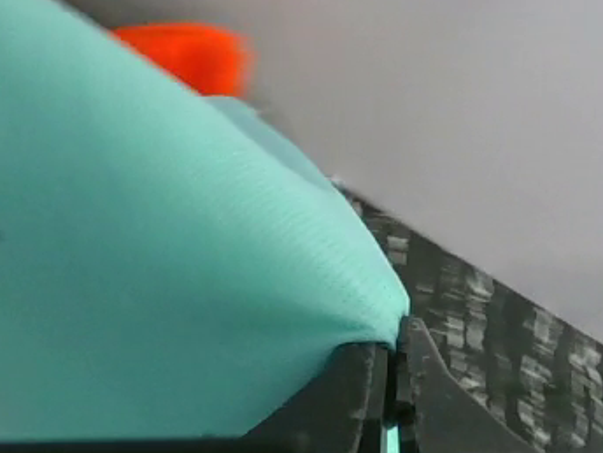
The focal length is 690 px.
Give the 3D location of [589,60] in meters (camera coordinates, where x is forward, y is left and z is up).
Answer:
(0.417, -0.184, 0.106)

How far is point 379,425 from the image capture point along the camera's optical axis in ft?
0.276

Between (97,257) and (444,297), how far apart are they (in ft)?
1.840

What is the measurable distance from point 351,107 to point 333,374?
42.7 cm

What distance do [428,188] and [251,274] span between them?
1.606 ft

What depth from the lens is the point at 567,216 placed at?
0.599 m

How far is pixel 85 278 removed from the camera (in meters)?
0.145

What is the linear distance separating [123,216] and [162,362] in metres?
0.030

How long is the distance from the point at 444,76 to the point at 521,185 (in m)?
0.155

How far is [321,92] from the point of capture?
0.504 m

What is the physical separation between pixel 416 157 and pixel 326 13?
168 millimetres

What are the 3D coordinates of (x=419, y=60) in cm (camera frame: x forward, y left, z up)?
(45.3, -7.9, 11.1)

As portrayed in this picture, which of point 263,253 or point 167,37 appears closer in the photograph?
point 263,253

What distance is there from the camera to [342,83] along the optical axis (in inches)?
19.32

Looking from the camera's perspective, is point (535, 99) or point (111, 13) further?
point (535, 99)

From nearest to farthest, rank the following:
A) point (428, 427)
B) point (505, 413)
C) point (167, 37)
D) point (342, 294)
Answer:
1. point (428, 427)
2. point (342, 294)
3. point (167, 37)
4. point (505, 413)

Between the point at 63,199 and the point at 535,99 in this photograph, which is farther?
the point at 535,99

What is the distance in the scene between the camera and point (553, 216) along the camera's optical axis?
0.604 metres

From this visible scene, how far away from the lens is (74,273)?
145 millimetres

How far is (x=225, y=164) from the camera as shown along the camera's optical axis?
0.445 ft

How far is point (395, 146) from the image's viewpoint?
1.806 feet

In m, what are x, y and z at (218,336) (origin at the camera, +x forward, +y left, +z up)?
(0.134, 0.016, -0.021)

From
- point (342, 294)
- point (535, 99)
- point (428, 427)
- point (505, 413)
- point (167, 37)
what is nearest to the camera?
point (428, 427)
